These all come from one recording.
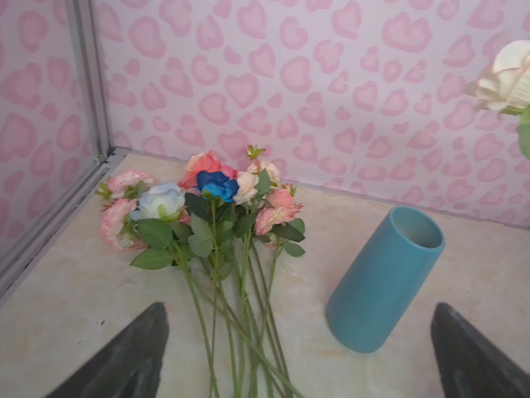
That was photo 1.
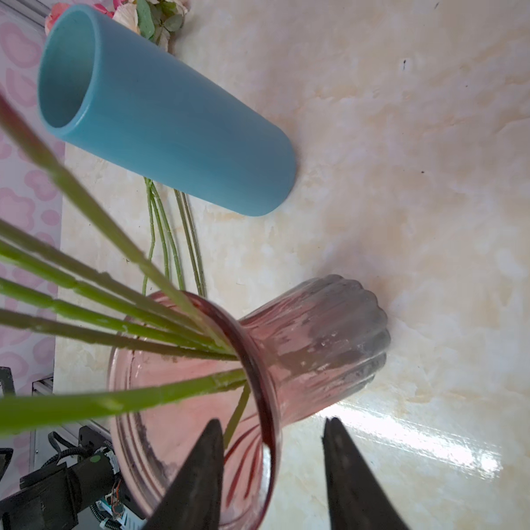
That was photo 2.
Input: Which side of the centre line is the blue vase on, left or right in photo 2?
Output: Left
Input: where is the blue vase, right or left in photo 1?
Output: Right
